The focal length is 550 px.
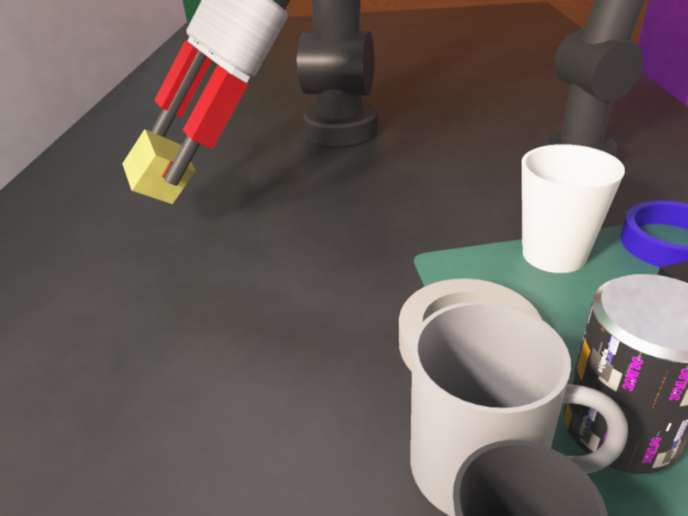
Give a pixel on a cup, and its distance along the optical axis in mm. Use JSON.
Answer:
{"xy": [565, 209], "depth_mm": 474}

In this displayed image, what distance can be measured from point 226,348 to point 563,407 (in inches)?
10.65

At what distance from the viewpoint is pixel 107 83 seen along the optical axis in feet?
3.471

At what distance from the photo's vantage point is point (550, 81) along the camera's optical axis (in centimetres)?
96.0

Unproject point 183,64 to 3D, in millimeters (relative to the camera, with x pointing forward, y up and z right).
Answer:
(524, 185, -153)

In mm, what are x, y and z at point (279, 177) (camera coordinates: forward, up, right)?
(722, 106, -84)

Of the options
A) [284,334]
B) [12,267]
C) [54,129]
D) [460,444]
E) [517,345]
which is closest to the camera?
[460,444]

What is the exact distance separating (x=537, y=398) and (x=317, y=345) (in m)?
0.187

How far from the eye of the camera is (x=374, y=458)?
37.2cm

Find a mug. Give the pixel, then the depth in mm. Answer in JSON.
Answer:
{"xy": [492, 375], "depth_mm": 369}

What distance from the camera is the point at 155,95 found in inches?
40.57

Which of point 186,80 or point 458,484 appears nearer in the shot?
point 458,484

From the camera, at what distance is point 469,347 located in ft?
1.175

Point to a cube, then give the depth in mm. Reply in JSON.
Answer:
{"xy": [153, 167], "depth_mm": 506}

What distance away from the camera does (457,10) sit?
144.4 centimetres

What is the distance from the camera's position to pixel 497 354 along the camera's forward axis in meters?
0.357

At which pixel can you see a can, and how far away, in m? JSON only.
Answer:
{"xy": [635, 371], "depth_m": 0.303}

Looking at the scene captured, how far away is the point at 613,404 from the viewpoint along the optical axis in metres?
0.292

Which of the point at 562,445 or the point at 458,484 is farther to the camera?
the point at 562,445

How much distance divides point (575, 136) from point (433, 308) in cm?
32.9

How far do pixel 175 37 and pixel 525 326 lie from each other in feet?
4.382
